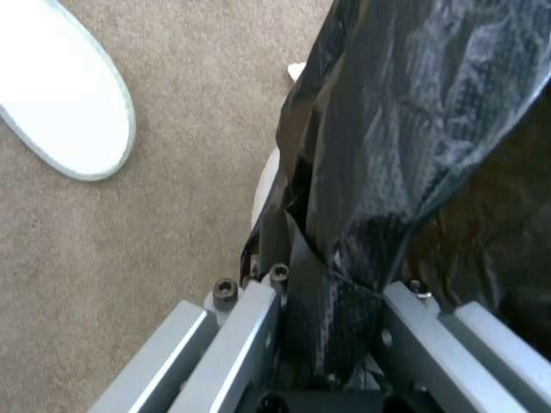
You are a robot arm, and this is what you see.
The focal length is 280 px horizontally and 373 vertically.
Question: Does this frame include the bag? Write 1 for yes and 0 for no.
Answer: 1

